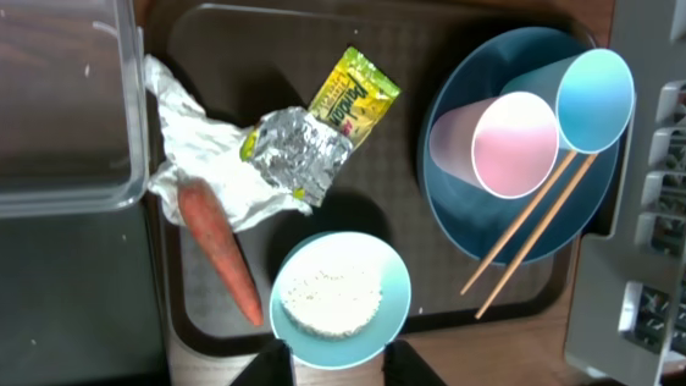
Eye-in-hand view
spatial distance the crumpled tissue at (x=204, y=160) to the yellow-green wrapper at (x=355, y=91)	13.7 cm
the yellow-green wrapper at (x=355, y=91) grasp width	5.6 cm
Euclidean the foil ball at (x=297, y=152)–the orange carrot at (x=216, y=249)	9.7 cm
